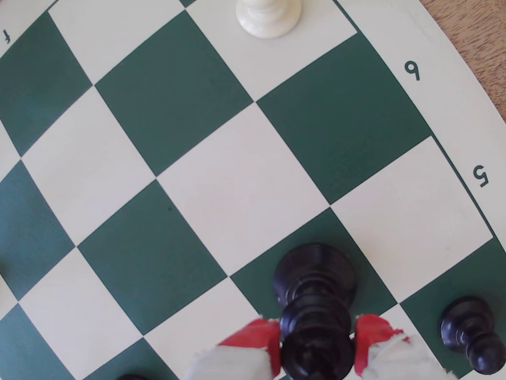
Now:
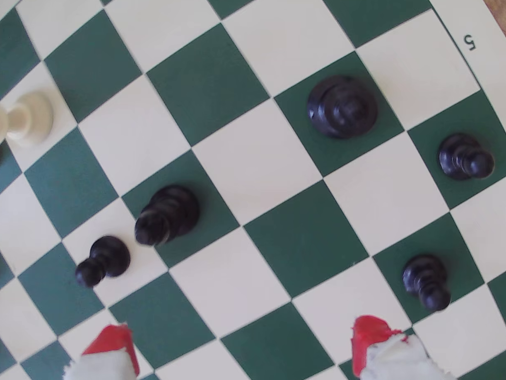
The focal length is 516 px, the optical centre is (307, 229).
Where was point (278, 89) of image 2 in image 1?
[235, 266]
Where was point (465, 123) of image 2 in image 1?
[472, 282]
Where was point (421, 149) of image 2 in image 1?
[418, 322]
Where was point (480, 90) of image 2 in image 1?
[492, 237]
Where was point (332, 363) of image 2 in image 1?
out of view
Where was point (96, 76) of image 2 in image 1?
[26, 247]
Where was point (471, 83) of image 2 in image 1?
[482, 230]
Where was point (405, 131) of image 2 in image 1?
[398, 303]
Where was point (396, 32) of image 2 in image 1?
[382, 176]
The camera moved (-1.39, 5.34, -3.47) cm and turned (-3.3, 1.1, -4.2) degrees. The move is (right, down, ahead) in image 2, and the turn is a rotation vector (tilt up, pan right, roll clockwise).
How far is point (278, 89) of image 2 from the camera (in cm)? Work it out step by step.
Same point in image 1: (235, 266)
Lens distortion: too large to triangulate
Estimated depth ~ 18.8 cm
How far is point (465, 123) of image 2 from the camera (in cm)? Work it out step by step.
Same point in image 1: (472, 282)
Lens distortion: too large to triangulate
Estimated depth ~ 19.0 cm
